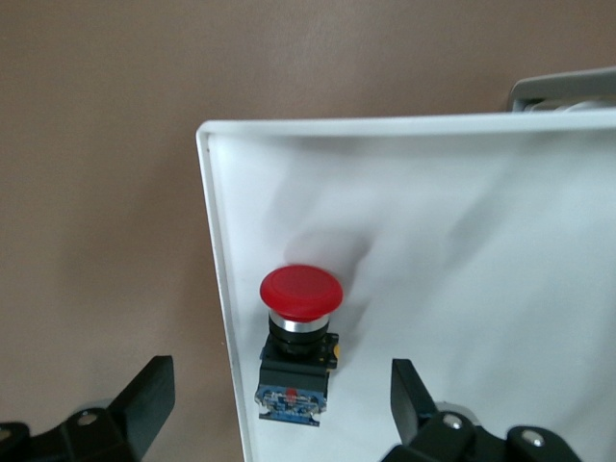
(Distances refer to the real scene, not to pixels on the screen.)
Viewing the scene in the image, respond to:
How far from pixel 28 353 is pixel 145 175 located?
271mm

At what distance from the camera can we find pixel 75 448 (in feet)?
0.312

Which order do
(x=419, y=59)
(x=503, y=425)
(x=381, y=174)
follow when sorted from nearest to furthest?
(x=381, y=174), (x=503, y=425), (x=419, y=59)

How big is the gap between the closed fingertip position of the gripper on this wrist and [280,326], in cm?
1.8

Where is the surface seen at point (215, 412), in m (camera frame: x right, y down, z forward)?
(-0.111, 0.210, 0.431)

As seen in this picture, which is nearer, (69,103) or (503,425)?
(503,425)

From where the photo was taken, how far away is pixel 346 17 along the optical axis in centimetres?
27.9

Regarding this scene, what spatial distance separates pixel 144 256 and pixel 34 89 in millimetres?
171

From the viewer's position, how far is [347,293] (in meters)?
0.196

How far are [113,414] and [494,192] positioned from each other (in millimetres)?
171

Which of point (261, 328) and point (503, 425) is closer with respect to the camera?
point (261, 328)

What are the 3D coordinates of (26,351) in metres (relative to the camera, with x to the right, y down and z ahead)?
(-0.323, 0.136, 0.420)

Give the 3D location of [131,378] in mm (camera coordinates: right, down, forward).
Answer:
(-205, 167, 422)

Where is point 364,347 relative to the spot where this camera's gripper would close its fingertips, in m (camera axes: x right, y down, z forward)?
(0.041, 0.005, 0.045)

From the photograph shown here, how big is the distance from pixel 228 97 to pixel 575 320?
0.282 m

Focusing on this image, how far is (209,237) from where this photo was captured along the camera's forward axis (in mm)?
352

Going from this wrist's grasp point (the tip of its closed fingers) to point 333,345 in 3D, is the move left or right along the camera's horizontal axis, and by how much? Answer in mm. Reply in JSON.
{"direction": "right", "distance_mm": 22}

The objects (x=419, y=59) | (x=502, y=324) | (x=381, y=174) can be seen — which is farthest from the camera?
(x=419, y=59)

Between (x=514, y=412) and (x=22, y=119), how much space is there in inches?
17.45

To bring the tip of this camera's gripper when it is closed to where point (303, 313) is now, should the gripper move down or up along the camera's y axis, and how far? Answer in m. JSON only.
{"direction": "up", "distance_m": 0.024}

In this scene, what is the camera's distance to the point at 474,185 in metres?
0.167

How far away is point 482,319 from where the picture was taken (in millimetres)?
196

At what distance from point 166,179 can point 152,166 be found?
0.016 m

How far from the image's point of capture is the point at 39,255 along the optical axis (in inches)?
14.70

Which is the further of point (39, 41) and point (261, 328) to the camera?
point (39, 41)

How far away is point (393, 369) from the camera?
0.140 m

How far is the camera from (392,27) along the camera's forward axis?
0.279 metres
